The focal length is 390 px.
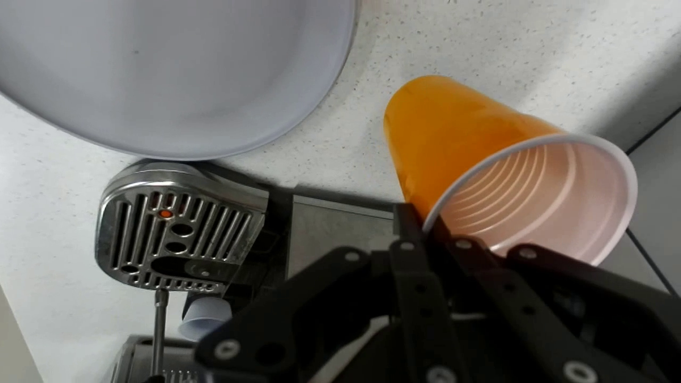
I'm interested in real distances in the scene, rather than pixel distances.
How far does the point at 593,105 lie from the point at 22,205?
1.819 ft

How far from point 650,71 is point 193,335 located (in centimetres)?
53.9

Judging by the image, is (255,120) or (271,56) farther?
(255,120)

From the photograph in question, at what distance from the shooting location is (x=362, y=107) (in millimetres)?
338

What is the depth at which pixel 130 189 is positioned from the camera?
1.033 feet

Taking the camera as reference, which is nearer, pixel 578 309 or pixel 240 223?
pixel 578 309

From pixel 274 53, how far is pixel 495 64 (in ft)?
0.58

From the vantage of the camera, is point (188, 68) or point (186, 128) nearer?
point (188, 68)

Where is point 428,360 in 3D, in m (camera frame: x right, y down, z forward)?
(0.016, 0.031, 0.073)

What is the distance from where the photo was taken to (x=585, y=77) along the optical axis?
0.34m

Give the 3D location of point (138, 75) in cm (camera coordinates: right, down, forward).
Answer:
(-15.4, -8.7, 29.3)

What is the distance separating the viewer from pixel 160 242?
1.183 feet

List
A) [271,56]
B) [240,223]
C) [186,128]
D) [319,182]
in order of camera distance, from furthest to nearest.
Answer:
[319,182] > [240,223] > [186,128] > [271,56]

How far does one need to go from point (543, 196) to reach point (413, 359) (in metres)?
0.15

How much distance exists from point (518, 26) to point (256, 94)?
0.691 ft

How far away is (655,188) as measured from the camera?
41.2 cm

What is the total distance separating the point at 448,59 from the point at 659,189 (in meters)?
0.28

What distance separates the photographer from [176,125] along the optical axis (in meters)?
0.32

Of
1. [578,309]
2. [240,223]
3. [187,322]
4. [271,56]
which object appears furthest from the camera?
[187,322]

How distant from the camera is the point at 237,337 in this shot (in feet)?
0.29

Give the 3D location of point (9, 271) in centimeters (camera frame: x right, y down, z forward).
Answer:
(-39.6, 9.5, 46.4)

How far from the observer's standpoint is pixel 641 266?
0.42 m

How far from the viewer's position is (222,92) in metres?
0.31
